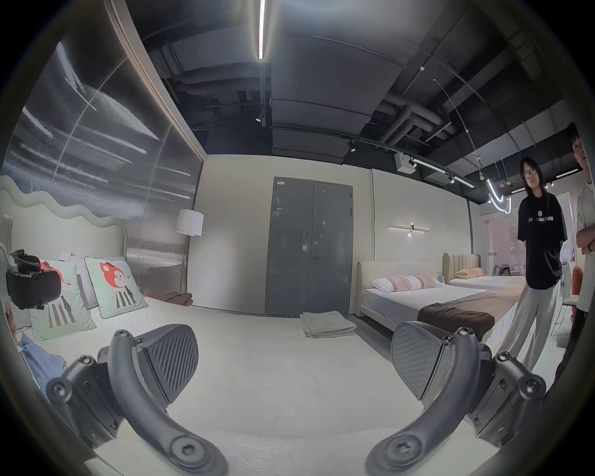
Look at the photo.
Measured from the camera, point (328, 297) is 2.825 metres away.
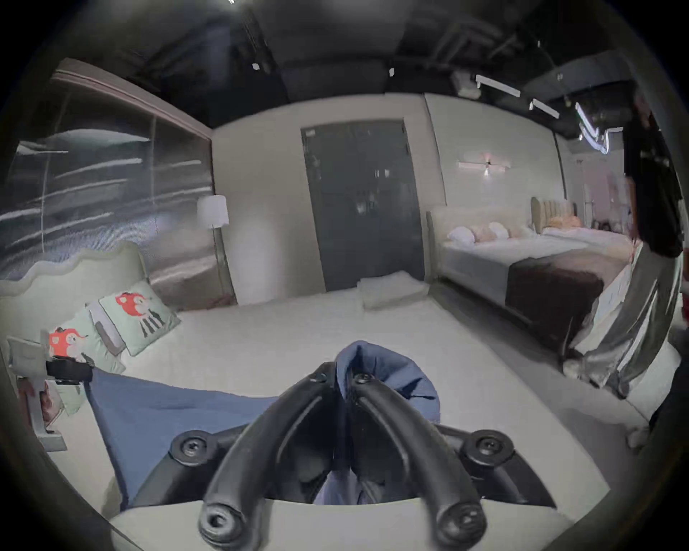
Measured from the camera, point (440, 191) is 2.528 metres away.
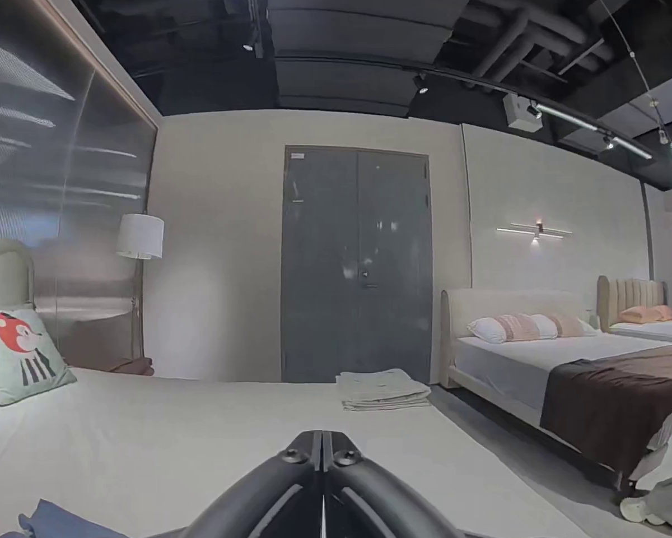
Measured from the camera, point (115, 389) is 0.975 metres away.
